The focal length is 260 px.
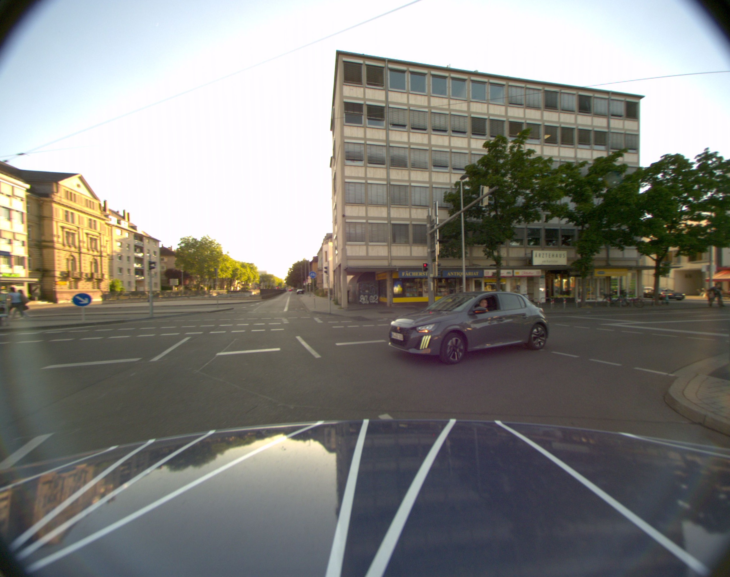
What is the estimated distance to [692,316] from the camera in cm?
1501

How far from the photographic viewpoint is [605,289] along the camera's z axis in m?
24.6

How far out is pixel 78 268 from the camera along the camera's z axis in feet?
141

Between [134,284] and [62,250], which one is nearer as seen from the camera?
[62,250]

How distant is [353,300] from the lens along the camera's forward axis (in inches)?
1074

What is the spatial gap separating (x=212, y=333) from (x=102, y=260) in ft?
192

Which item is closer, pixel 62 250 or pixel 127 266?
pixel 62 250

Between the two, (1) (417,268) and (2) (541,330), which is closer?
(2) (541,330)

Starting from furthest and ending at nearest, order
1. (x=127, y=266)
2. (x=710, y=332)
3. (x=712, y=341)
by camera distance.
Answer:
1. (x=127, y=266)
2. (x=710, y=332)
3. (x=712, y=341)

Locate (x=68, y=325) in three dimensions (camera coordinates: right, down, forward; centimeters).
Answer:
(-1297, 148, 1115)

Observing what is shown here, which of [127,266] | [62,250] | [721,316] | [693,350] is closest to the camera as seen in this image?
[693,350]

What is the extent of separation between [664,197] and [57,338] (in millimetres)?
30660

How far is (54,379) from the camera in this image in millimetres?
4954

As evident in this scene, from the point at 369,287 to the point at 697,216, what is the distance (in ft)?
78.7

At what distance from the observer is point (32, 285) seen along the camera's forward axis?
37652 mm

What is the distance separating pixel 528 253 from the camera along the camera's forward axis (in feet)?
74.6

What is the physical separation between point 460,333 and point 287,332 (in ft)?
23.3

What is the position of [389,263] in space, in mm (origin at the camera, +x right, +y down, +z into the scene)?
(1832, -2214, 20361)

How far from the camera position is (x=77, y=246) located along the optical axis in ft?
141

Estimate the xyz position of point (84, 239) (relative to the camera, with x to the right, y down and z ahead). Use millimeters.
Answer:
(-48726, -8921, 44281)

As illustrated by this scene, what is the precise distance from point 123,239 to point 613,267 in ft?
277

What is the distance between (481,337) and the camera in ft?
17.4

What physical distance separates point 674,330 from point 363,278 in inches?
759
